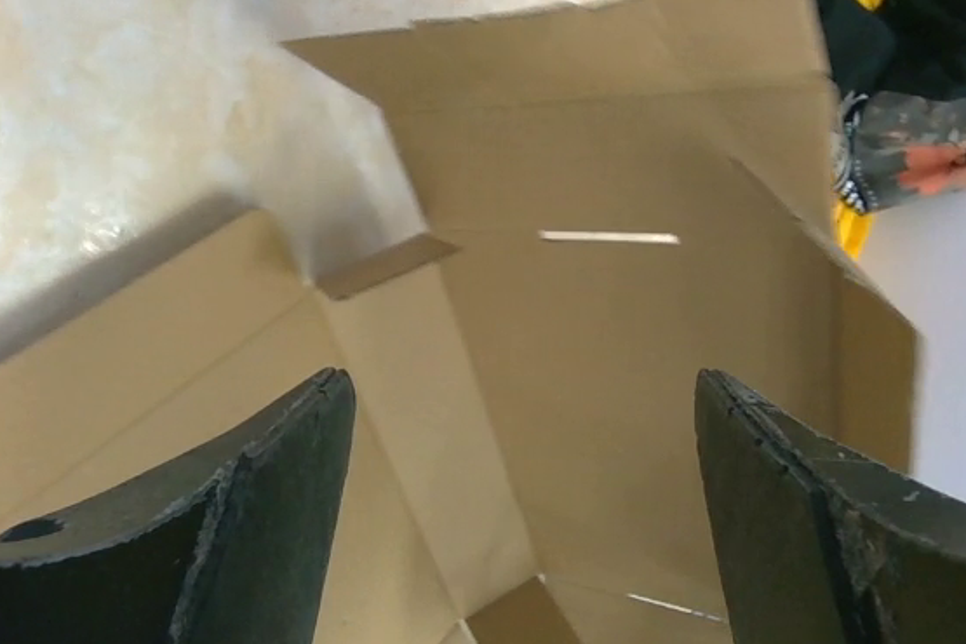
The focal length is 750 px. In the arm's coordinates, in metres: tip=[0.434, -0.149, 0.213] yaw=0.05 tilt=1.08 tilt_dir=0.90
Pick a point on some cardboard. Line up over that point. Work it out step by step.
Cardboard: pixel (615, 126)
Going straight down, the gripper lands at: (109, 295)
Gap right in the image ≈ 0.110 m
Gap up in the image ≈ 0.060 m
Image right, in the arm's axes = (cos(yaw), sin(yaw)) = (cos(0.05), sin(0.05)) = (0.999, 0.050)
Image up, in the arm's axes = (-sin(yaw), cos(yaw)) = (-0.050, 0.999)
Move = gap right · image right + gap up · image up = 0.110 · (0.999, 0.050) + 0.060 · (-0.050, 0.999) = (0.107, 0.065) m
New position = tip + move = (0.434, -0.149) + (0.107, 0.065) = (0.541, -0.084) m
Length of the move = √(0.107² + 0.065²) = 0.125 m
Lined up before moving (within 0.02 m)? 0.125 ≥ 0.02, so no
